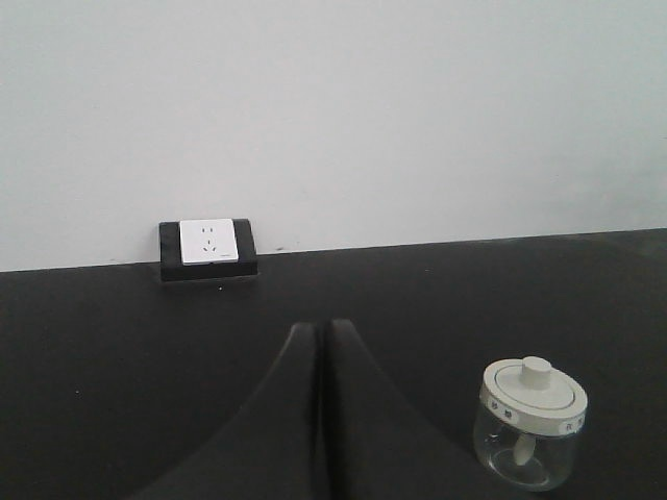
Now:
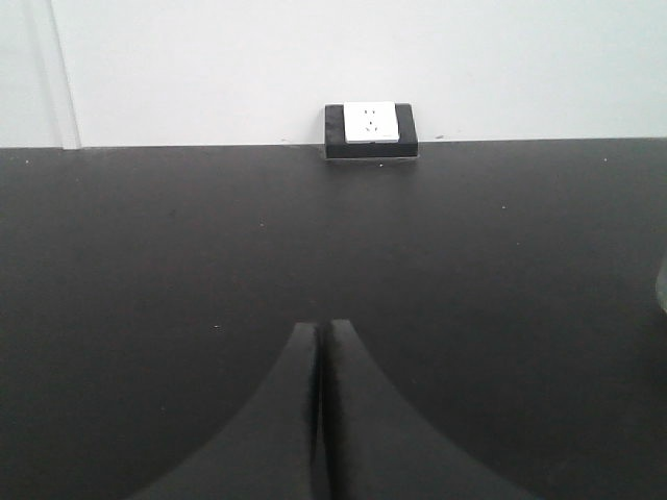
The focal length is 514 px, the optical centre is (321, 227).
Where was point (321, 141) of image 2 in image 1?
[156, 259]
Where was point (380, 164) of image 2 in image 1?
[221, 285]
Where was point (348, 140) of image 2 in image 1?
[185, 261]
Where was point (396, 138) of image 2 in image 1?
[235, 257]
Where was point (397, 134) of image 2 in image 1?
[236, 253]
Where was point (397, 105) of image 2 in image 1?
[235, 221]
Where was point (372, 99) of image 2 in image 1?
[209, 216]
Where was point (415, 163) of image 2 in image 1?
[256, 280]
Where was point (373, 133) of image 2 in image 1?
[211, 254]
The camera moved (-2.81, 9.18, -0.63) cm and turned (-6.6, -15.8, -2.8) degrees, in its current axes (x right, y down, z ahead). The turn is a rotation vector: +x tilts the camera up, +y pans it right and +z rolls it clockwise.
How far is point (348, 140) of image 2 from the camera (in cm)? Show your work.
Match in image 1: (185, 261)
Lens distortion: small
Without the rotation = (185, 261) rotated by (6.6, 15.8, 2.8) degrees = (330, 198)
Disparity in y = 198 - 140 = 58 px
Pixels from centre = 198 - 227 = -29 px
Depth = (focal length * move down - pixels from centre * move ahead) / disparity = (514 * 9.18 - (-29) * (-0.63)) / 58 = (4718.52 - 18.27) / 58 = 4700.25 / 58 = 81.0 cm
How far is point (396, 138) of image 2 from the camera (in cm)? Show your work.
Match in image 1: (235, 257)
Lens distortion: small
Without the rotation = (235, 257) rotated by (6.6, 15.8, 2.8) degrees = (378, 197)
Disparity in y = 197 - 138 = 59 px
Pixels from centre = 197 - 227 = -30 px
Depth = (focal length * move down - pixels from centre * move ahead) / disparity = (514 * 9.18 - (-30) * (-0.63)) / 59 = (4718.52 - 18.9) / 59 = 4699.62 / 59 = 79.7 cm
